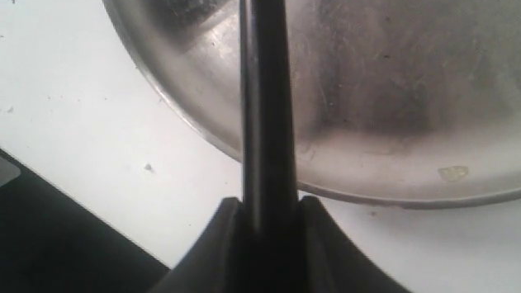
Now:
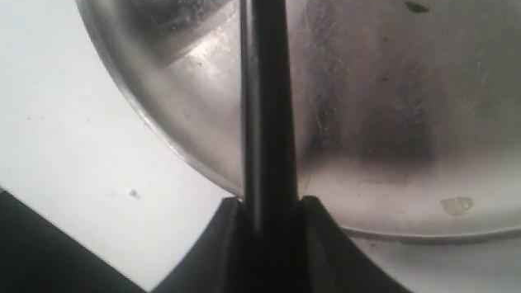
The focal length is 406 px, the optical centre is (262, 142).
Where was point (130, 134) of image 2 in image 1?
[144, 111]
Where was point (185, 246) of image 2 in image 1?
[196, 216]
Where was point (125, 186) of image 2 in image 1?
[139, 161]
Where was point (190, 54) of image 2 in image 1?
[203, 35]
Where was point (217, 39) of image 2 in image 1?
[228, 20]
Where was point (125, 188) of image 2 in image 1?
[139, 161]
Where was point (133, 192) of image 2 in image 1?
[148, 166]
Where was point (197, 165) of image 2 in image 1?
[209, 137]
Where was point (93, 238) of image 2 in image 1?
[109, 210]
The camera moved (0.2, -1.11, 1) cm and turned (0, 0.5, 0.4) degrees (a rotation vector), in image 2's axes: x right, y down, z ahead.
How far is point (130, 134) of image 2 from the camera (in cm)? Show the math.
In image 1: (144, 111)
Lens distortion: small
Corrected for the turn = (144, 111) rotated by (0, -0.5, -0.4) degrees = (140, 112)
Disparity in y = 112 - 134 = -22 px
Pixels from centre = 112 - 142 = -30 px
Depth = (focal length × move down - pixels from centre × move ahead) / disparity = (406 × (-1.11) - (-30) × 1) / (-22) = (-450.66 - (-30)) / (-22) = -420.66 / (-22) = 19.1 cm
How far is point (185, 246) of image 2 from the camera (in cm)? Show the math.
In image 1: (196, 216)
Lens distortion: small
Corrected for the turn = (196, 216) rotated by (0, -0.5, -0.4) degrees = (193, 217)
Disparity in y = 217 - 246 = -29 px
Pixels from centre = 217 - 142 = 75 px
Depth = (focal length × move down - pixels from centre × move ahead) / disparity = (406 × (-1.11) - 75 × 1) / (-29) = (-450.66 - 75) / (-29) = -525.66 / (-29) = 18.1 cm
